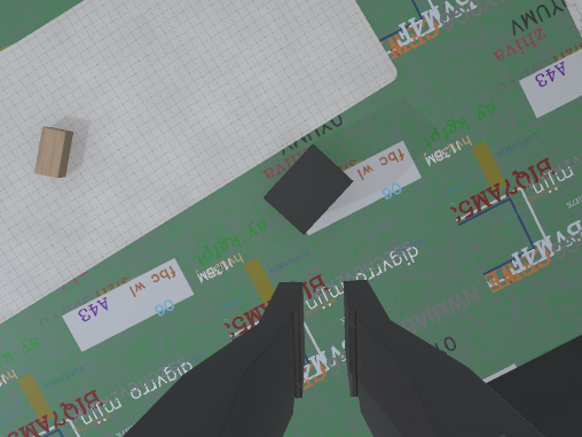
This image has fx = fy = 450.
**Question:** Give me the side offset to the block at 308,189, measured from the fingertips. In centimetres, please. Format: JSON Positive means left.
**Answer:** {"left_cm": 1.0}

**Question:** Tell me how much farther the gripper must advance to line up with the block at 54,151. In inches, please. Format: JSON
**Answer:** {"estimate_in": 11.8}

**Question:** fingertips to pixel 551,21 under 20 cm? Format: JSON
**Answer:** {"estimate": false}

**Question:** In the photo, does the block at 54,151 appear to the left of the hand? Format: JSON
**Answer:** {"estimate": true}

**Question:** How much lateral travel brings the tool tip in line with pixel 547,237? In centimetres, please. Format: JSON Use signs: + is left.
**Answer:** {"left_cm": -22.5}

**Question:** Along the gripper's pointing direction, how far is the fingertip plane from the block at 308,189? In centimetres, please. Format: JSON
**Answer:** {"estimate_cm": 26.6}

